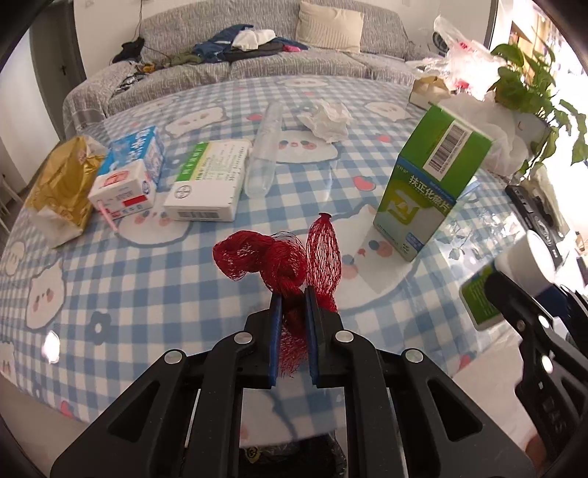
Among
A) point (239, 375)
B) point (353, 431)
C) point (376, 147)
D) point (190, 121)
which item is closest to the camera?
point (353, 431)

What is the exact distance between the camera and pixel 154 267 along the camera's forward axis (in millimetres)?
160

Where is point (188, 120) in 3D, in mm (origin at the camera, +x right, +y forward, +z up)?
(-169, 303, 198)

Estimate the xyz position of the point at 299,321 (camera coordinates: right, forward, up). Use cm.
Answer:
(0.4, 11.5, -4.2)

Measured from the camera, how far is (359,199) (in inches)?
8.11

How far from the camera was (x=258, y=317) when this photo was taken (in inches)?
3.81

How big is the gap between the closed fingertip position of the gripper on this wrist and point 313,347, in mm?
54

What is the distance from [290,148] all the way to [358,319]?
19.9 centimetres

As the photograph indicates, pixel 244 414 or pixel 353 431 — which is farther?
pixel 244 414

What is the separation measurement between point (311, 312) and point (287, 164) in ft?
0.580

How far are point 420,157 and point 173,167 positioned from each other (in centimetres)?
25.1

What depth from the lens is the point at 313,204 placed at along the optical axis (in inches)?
7.87

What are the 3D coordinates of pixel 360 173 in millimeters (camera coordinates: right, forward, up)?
(73, 227, 73)

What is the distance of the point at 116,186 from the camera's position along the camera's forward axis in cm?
15.8

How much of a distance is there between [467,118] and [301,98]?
0.322 metres

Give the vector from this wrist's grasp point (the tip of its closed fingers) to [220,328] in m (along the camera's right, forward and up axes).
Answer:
(-0.048, 0.008, -0.023)

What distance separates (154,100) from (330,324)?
58.5 cm

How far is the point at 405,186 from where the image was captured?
13.6 centimetres

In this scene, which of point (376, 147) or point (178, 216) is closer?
point (178, 216)

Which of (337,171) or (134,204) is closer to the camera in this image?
(134,204)

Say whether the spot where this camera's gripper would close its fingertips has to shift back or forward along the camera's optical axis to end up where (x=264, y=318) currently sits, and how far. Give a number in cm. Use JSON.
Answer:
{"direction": "back", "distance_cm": 3.5}

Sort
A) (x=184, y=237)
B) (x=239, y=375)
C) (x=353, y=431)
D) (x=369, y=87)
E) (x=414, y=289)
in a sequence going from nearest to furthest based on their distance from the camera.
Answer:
(x=353, y=431), (x=239, y=375), (x=414, y=289), (x=184, y=237), (x=369, y=87)

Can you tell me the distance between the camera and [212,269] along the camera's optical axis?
16.2 centimetres

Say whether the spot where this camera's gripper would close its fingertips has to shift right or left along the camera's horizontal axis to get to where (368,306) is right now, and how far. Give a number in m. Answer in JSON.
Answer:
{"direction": "right", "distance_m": 0.054}

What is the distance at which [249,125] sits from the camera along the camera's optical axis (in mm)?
281

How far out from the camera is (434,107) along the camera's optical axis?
10.6 centimetres

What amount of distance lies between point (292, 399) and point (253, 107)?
1.244 feet
